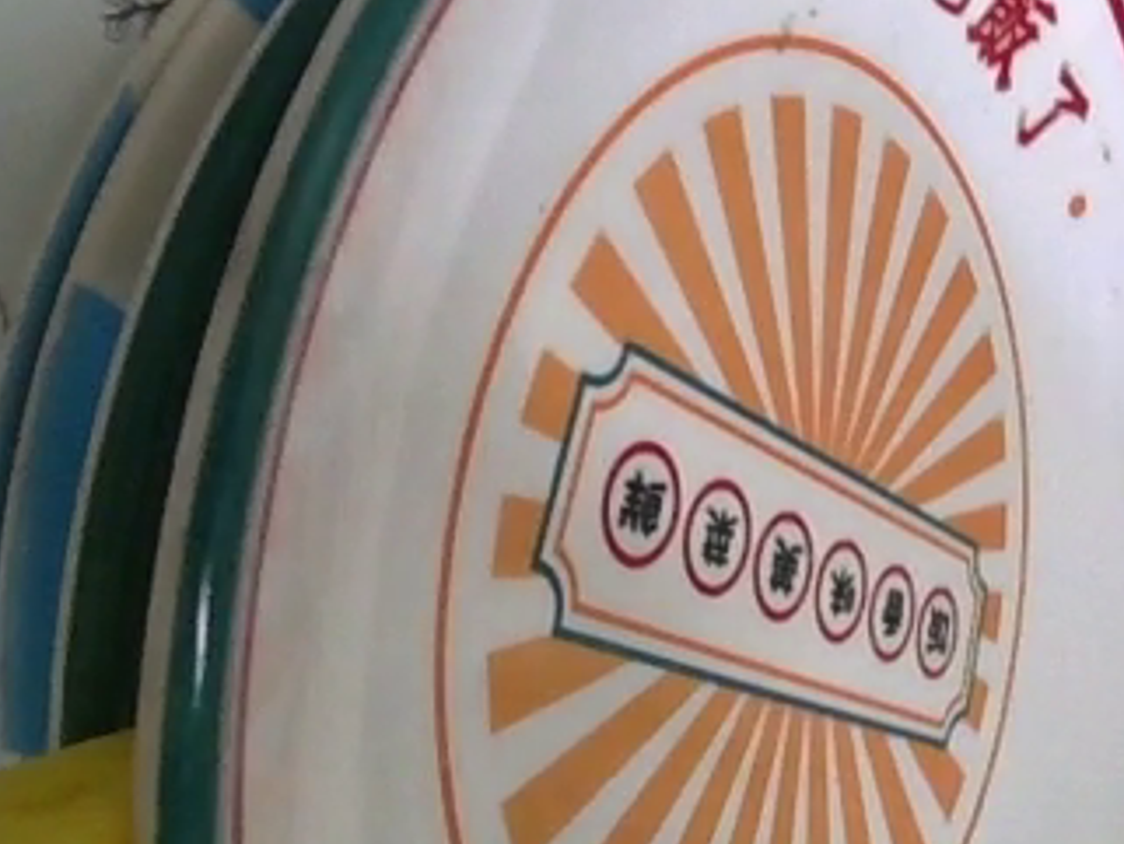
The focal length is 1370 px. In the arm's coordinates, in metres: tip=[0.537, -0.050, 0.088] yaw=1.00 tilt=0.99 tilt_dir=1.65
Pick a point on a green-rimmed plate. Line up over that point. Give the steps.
Green-rimmed plate: at (688, 555)
Where the gripper would land: (452, 709)
Gap right in the image ≈ 0.036 m
Gap up in the image ≈ 0.009 m
Image right, in the arm's axes = (cos(yaw), sin(yaw)) = (cos(1.00), sin(1.00)) = (0.540, 0.841)
Image up, in the arm's axes = (-sin(yaw), cos(yaw)) = (-0.841, 0.540)
Move = gap right × image right + gap up × image up = 0.036 × (0.540, 0.841) + 0.009 × (-0.841, 0.540) = (0.012, 0.035) m
New position = tip + move = (0.537, -0.050) + (0.012, 0.035) = (0.549, -0.015) m
Distance to move = √(0.012² + 0.035²) = 0.037 m
Lined up before the move (within 0.02 m)? 0.037 ≥ 0.02, so no
